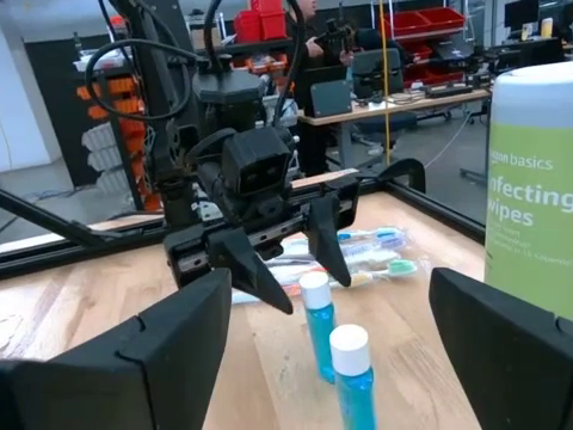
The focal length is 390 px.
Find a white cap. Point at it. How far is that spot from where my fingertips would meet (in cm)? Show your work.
Where the fingertips would meet: pixel (328, 284), depth ≈ 10.9 cm
White cap: pixel (351, 356), depth ≈ 22.1 cm
Forward = object depth - fingertip depth = 22.1 - 10.9 = 11.2 cm
Right of the fingertips ≈ 2.4 cm
Down from the fingertips ≈ 6.1 cm
Straight-line distance = √(forward² + right² + down²) = √(11.2² + 2.4² + 6.1²) = 13.0 cm
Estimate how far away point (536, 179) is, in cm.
25.0
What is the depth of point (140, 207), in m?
2.72
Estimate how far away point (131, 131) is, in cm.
253.0
